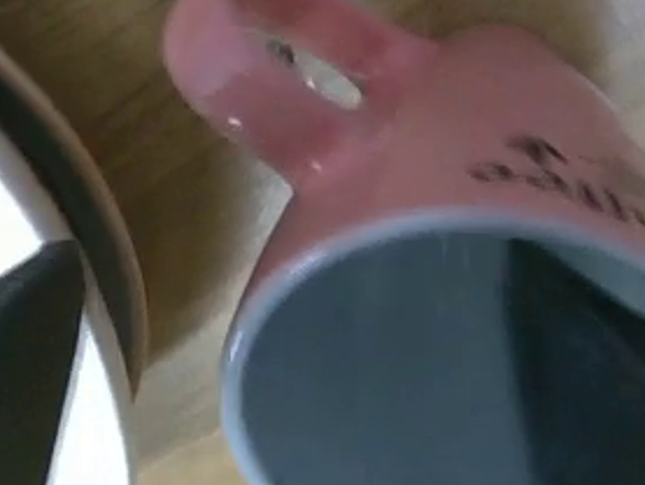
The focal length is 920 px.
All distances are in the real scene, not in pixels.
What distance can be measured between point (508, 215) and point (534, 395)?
37 mm

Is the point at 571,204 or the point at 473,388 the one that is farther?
the point at 473,388

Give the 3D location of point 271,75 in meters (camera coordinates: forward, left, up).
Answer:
(0.125, 0.007, 0.023)

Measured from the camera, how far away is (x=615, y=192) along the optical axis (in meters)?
0.117

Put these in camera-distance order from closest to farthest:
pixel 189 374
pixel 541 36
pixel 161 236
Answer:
pixel 541 36, pixel 161 236, pixel 189 374

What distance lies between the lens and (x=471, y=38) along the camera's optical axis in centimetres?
17.1

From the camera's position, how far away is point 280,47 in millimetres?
134

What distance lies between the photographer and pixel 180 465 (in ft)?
0.881

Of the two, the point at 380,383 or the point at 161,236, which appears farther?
the point at 161,236

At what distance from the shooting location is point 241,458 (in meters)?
0.132

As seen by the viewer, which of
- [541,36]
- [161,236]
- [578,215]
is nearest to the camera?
[578,215]

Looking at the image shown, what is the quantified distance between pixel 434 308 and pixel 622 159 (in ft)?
0.146

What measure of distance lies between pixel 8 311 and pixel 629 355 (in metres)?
0.075

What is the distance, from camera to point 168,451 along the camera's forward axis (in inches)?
10.48

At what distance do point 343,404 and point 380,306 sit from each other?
1.8 centimetres

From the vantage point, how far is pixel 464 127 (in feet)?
0.402

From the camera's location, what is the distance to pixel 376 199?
0.365 ft

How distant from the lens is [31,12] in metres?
0.196

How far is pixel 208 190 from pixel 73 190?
0.051 meters

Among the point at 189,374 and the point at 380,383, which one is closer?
the point at 380,383

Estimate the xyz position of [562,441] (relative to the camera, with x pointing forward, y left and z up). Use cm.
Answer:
(11.7, -3.0, -2.5)

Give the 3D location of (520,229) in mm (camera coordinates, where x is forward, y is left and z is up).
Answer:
(106, -23, 2)
